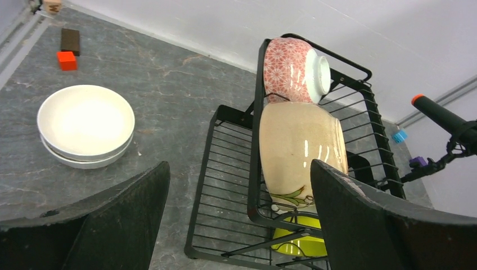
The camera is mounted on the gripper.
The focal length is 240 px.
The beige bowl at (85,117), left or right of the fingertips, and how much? 21.7 centimetres to the left
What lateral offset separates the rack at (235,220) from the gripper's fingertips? 0.9 centimetres to the left
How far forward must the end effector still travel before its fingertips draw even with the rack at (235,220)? 8.3 centimetres
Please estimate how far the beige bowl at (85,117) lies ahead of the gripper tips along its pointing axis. 15.5 centimetres
